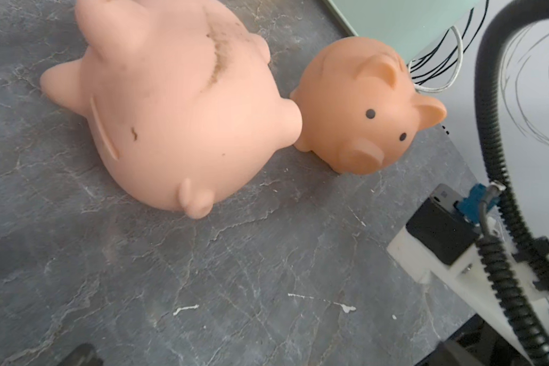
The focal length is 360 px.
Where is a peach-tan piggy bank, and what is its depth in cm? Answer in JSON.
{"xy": [170, 87], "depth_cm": 15.1}
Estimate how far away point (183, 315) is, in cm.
20.1
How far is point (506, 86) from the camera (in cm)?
57.5
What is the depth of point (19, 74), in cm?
21.1
